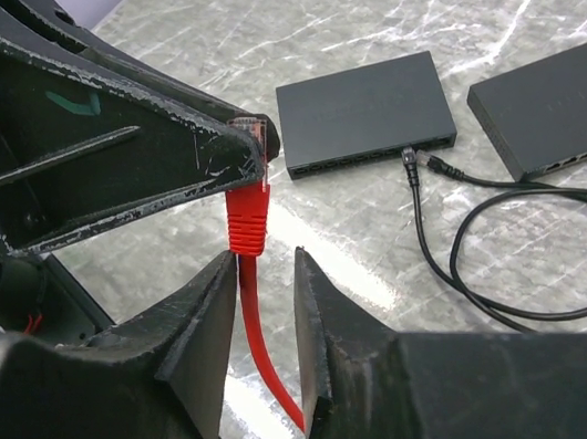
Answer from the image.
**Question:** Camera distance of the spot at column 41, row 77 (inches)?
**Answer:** 4.7 inches or so.

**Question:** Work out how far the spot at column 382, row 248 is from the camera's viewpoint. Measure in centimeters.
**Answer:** Roughly 39.1 centimeters.

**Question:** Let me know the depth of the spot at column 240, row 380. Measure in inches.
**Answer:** I'd estimate 14.7 inches.

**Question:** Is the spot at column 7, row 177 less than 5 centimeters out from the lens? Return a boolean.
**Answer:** False

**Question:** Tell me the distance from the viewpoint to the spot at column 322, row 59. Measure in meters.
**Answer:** Somewhere near 0.486 meters.

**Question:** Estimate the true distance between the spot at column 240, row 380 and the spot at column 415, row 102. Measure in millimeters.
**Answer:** I get 298 millimeters.

